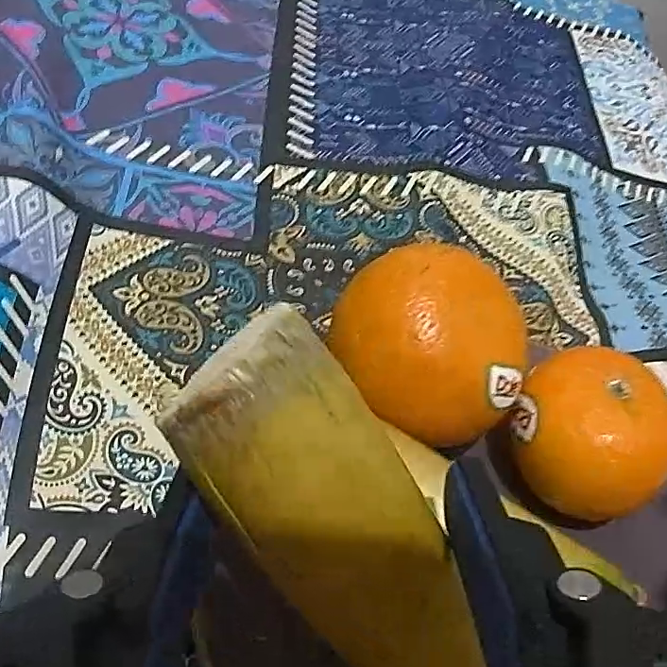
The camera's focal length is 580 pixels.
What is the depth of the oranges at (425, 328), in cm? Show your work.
Physical size ~ 6.3 cm
Opposite edges: (377, 258), (494, 427)
Size in the image = sqrt((494 - 377)**2 + (427 - 258)**2) = 206 px
Distance = focal length * physical size / size in the image = 580 * 6.3 / 206 = 17.7 cm
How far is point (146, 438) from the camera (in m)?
0.175
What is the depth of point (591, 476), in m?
0.168
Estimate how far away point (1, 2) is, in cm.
24.4
